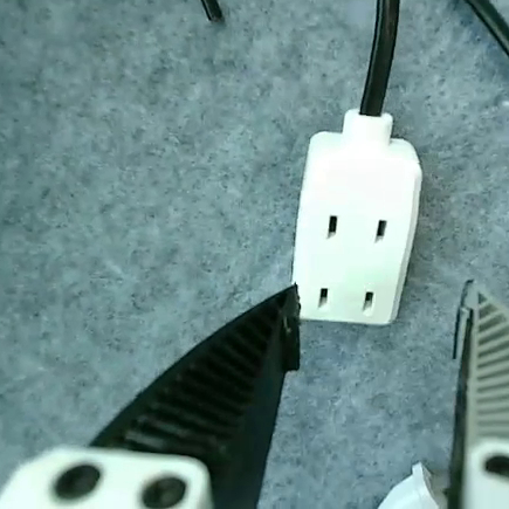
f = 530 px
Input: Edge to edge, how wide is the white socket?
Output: ~2.9 cm
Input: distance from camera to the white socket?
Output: ~13.1 cm
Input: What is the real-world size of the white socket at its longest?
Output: ~5.4 cm
